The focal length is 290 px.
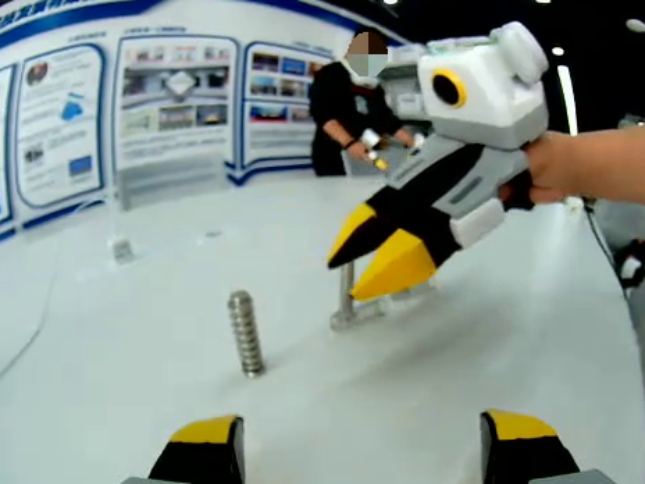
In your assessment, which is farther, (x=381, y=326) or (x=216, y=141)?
(x=216, y=141)

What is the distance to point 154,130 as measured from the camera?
1.71 m

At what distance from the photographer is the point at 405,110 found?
2.64 metres

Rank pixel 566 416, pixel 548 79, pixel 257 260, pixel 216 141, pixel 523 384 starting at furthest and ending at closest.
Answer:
1. pixel 548 79
2. pixel 216 141
3. pixel 257 260
4. pixel 523 384
5. pixel 566 416

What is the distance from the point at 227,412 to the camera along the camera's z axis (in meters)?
0.15

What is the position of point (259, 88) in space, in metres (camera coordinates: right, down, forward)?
(-0.537, -1.255, 2.141)

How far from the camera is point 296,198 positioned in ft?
2.69

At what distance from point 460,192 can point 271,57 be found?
2537mm

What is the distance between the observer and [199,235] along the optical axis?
0.50 metres

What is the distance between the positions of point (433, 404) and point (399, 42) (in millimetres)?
3990

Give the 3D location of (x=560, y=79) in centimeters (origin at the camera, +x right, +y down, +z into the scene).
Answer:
(389.3, -302.1, 326.0)

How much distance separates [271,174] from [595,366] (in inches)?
98.26

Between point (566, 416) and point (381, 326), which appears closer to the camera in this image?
point (566, 416)

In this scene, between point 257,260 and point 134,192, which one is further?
point 134,192

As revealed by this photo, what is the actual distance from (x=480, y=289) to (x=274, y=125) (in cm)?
238.0

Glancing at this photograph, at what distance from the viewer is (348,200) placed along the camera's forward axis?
78.5 centimetres

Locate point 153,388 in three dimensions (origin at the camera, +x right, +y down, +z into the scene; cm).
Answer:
(-11.9, 9.3, 15.9)

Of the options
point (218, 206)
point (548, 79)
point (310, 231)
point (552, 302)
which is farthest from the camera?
point (548, 79)

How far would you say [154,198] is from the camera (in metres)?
0.92

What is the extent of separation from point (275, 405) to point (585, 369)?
23.7cm

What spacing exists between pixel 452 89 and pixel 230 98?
7.472 ft

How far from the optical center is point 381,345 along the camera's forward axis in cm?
20.6

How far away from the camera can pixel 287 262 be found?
1.204 ft
